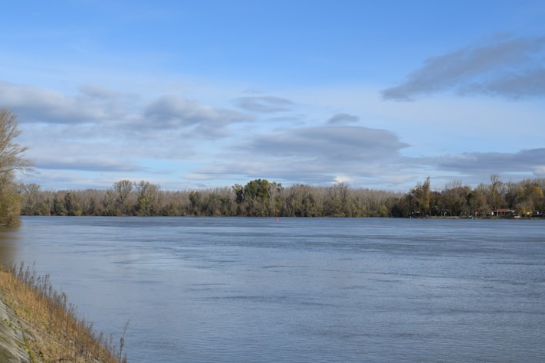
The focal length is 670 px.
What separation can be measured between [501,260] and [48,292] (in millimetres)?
25104

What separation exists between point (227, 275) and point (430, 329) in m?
12.3

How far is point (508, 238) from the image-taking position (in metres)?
60.4

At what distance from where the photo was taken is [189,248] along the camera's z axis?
4365 cm

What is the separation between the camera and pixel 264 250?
42214mm

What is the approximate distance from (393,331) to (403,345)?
143 cm

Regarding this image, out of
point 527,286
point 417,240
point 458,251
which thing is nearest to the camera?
point 527,286

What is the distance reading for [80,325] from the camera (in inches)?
565

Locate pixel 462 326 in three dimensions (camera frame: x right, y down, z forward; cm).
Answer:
(464, 355, 1669)

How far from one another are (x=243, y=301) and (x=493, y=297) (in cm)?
815

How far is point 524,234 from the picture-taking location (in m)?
69.5

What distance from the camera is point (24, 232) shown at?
62.0 metres

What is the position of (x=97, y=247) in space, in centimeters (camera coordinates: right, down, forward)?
(-1130, 429, 4287)

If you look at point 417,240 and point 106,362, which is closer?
point 106,362

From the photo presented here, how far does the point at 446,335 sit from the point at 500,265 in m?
19.0

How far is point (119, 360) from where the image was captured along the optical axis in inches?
462

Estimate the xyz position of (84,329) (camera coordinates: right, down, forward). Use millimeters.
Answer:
(-3921, 3098, 13842)

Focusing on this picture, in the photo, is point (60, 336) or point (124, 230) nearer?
point (60, 336)

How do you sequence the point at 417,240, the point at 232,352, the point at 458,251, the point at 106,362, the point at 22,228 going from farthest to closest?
the point at 22,228 > the point at 417,240 > the point at 458,251 > the point at 232,352 > the point at 106,362

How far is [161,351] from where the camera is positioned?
44.1 feet

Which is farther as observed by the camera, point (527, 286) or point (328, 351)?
point (527, 286)

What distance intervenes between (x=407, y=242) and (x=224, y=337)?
4020 centimetres

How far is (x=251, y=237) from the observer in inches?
2446
